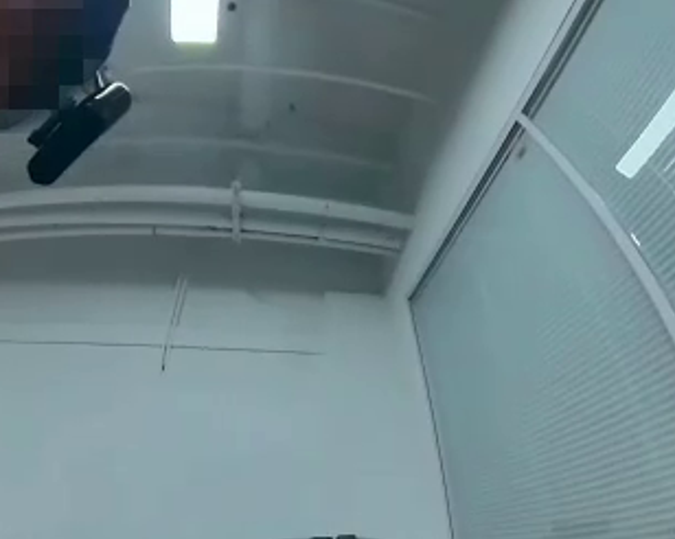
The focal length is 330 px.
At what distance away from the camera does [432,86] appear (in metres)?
2.064

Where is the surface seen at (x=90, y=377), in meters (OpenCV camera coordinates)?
(-1.436, 0.534, 1.579)

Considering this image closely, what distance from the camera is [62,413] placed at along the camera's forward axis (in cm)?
138.3

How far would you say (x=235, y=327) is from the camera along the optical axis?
2019 mm

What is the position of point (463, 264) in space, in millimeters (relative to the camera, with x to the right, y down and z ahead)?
(582, -43, 1531)

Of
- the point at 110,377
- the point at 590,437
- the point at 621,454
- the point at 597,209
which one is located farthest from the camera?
the point at 110,377

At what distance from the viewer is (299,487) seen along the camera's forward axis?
1341 millimetres

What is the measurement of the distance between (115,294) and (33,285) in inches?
28.29

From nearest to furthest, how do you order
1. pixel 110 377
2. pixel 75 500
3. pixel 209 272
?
pixel 75 500
pixel 110 377
pixel 209 272

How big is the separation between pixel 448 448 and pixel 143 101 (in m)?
3.105

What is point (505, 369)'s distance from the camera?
1.106 metres

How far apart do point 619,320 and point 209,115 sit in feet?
9.194

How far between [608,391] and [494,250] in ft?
2.397

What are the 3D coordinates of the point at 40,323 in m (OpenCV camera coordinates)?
(-1.976, 0.213, 1.773)

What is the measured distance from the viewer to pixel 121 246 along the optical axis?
7.818ft

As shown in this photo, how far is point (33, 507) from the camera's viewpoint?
0.980 metres

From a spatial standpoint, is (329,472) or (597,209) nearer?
(597,209)

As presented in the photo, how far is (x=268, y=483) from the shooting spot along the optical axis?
4.381ft

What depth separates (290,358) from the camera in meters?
1.921

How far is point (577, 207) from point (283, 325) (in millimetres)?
1689

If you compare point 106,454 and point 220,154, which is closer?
point 106,454

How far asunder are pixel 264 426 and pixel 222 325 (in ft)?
2.410

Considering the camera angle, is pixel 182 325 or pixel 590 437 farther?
pixel 182 325
